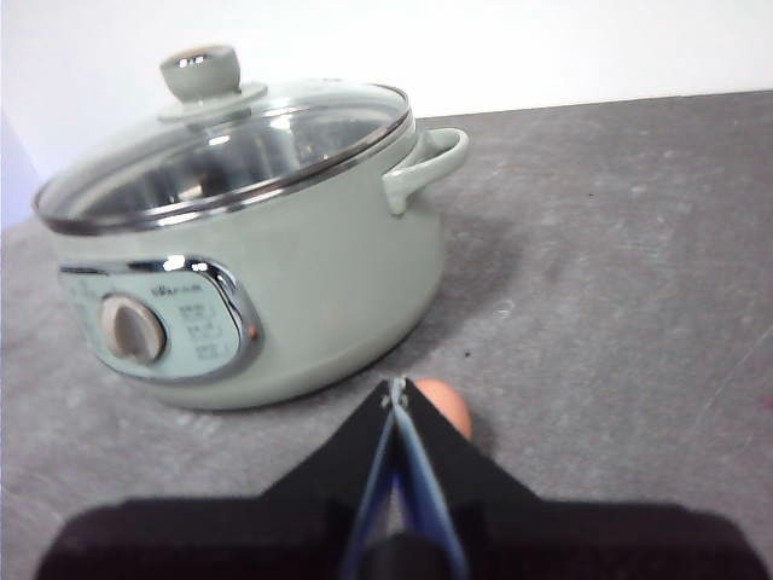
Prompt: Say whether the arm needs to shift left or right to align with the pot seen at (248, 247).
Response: left

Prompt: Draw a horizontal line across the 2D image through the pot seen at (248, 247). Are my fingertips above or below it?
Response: below

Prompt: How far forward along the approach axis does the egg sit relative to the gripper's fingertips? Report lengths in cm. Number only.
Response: 11.5

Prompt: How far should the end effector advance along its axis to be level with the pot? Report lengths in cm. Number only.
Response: 14.1

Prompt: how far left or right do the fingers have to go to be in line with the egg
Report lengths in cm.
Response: right by 2.1

